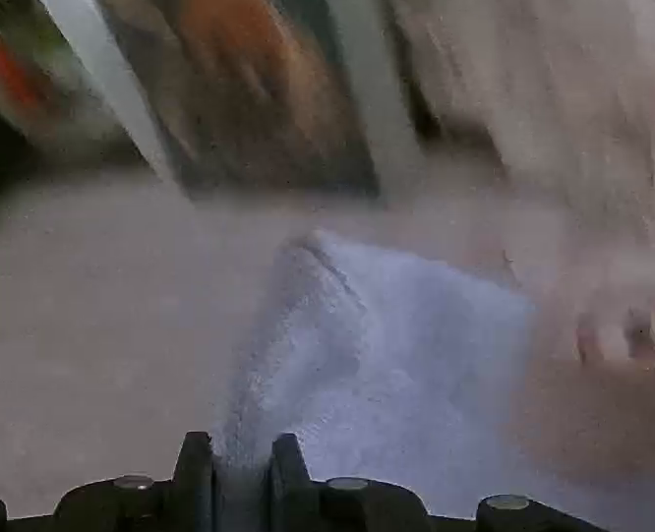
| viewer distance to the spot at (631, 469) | 0.26 m. |
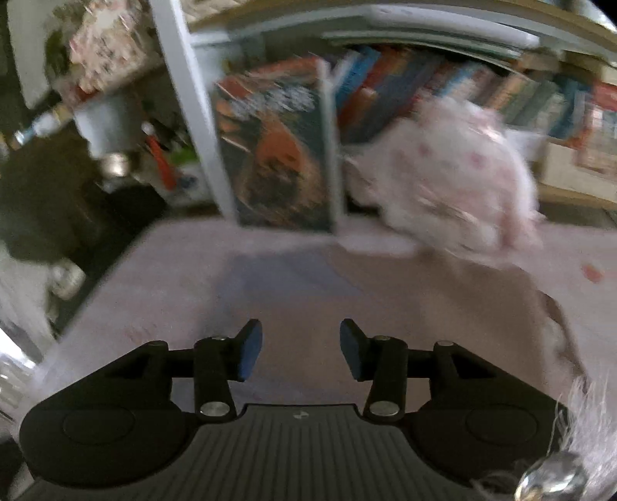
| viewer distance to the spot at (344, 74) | 0.36 m. |
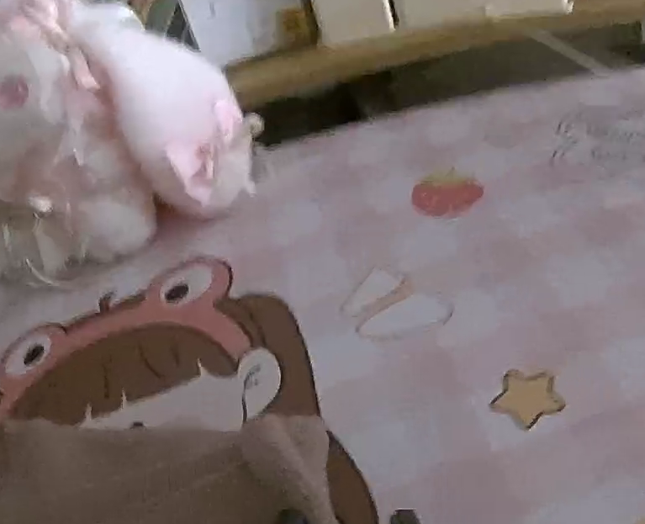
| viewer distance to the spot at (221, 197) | 0.34 m. |
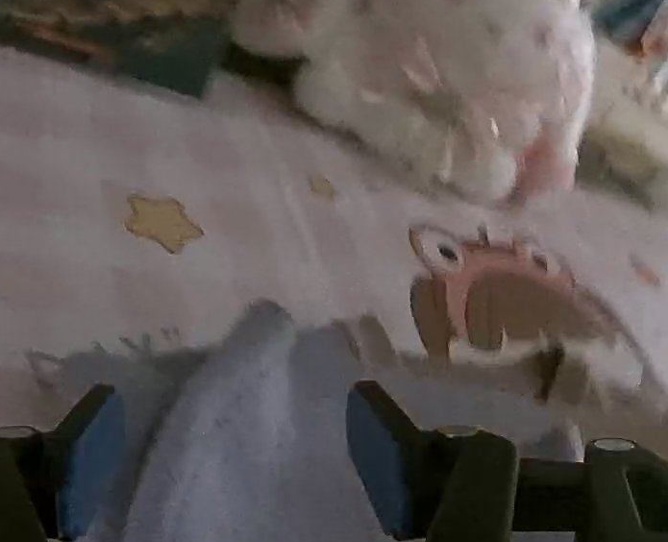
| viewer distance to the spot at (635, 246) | 0.57 m. |
